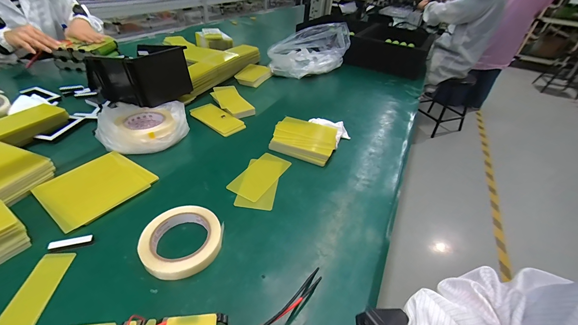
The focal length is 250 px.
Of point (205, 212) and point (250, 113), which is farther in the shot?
point (250, 113)

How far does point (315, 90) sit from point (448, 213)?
3.660 feet

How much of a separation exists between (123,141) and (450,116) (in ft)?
6.89

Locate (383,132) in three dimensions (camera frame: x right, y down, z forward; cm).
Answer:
(24.9, -7.9, 67.1)

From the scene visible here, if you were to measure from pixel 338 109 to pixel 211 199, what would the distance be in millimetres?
482

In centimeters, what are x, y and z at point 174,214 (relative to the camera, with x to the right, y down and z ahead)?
(-17.9, 8.1, 39.9)

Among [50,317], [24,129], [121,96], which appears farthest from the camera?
[121,96]

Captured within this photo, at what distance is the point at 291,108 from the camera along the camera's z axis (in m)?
0.78

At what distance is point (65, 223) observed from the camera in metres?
0.39

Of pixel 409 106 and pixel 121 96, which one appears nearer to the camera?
pixel 121 96

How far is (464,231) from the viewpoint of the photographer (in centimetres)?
138.5

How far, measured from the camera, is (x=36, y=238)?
1.198ft

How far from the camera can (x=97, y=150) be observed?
0.54 metres

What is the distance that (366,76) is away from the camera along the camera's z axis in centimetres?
95.8

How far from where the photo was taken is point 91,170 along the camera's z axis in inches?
18.86

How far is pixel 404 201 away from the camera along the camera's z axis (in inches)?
59.35

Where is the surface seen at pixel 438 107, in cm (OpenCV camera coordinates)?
(119.7, -44.3, 203.9)

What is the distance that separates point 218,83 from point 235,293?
2.128ft

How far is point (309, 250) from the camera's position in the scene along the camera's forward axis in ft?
1.28

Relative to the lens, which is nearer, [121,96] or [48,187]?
[48,187]

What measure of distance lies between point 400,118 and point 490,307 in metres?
0.53

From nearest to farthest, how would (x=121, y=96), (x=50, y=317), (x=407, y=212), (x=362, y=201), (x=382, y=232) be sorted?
(x=50, y=317) → (x=382, y=232) → (x=362, y=201) → (x=121, y=96) → (x=407, y=212)

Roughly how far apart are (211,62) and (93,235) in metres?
0.64
